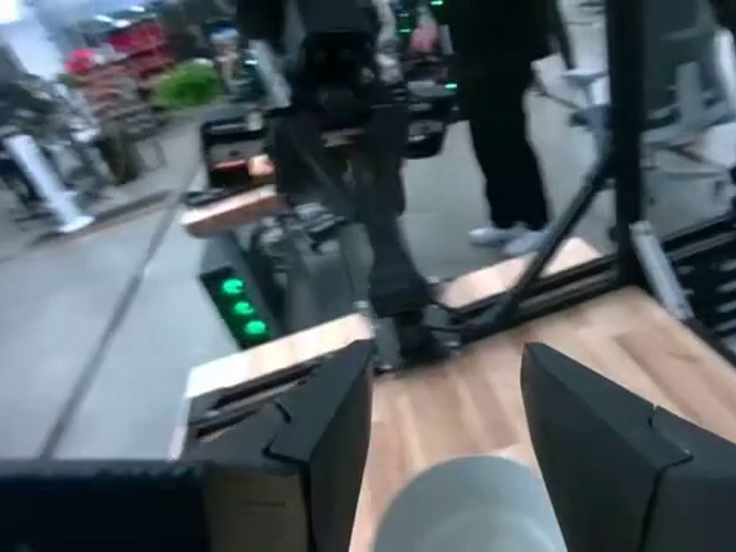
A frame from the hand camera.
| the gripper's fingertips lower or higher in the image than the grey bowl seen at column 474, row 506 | higher |
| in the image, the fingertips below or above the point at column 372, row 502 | above |
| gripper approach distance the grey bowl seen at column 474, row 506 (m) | 0.243 |
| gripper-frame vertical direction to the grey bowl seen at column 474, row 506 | down |
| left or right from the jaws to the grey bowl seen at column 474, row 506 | right |
